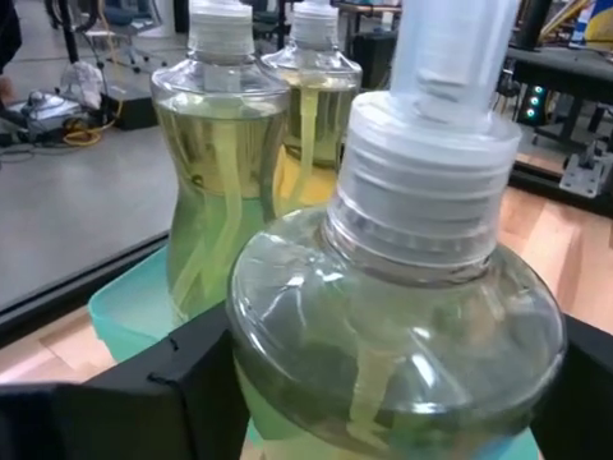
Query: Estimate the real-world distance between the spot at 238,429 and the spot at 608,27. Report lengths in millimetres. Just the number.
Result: 1394
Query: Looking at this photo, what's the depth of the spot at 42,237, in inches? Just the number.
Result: 71.4
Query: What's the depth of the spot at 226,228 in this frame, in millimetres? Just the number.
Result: 205
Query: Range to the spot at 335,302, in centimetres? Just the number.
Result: 6.9
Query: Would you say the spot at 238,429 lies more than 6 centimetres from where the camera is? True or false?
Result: True
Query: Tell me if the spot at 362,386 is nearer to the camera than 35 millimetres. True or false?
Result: False
